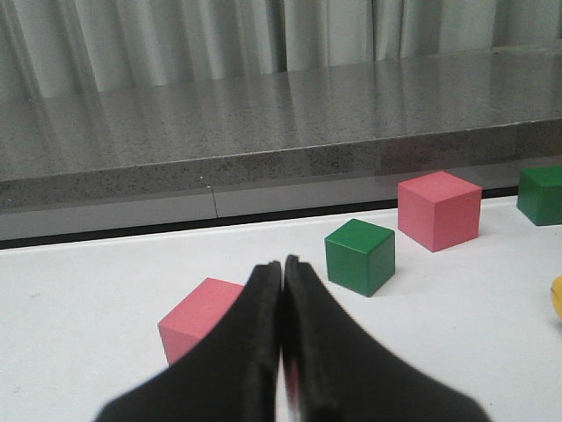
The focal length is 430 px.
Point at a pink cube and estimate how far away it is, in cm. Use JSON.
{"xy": [437, 202], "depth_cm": 43.4}
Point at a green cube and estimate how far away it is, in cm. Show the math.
Location: (360, 248)
Opposite edges: (360, 221), (360, 293)
Span in pixels = 293 - 221 = 72 px
True span ≈ 7.0 cm
Depth = focal length * true span / span in pixels = 430 * 7.0 / 72 = 41.8 cm
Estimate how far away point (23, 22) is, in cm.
104.4
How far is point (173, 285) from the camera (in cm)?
45.9
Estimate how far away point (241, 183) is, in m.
0.54
